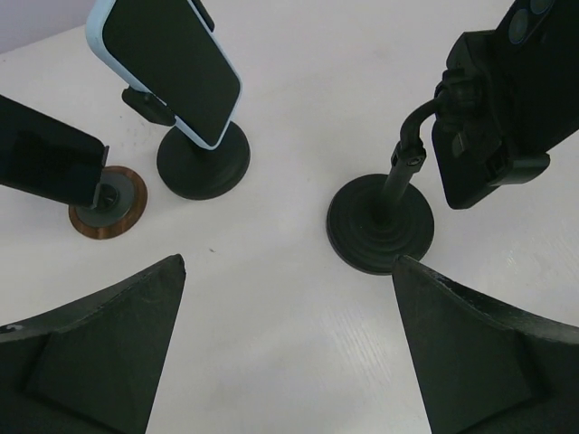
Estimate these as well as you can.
> Compare the brown-based stand at x=109, y=203 with the black phone at x=493, y=136: which one is closer to the camera?
the black phone
> Say how much deeper the black gooseneck stand at x=380, y=224 sits than the blue-cased phone at x=172, y=68.
11.9 cm
> How far from the camera would you say the surface at x=170, y=21 is?
23.5 cm
> Straight-line distance, the black gooseneck stand at x=380, y=224 to the black phone at x=493, y=136?
18.8 cm
> Is the surface at x=456, y=285 farther from the camera than the surface at x=246, y=398? True or false?
false
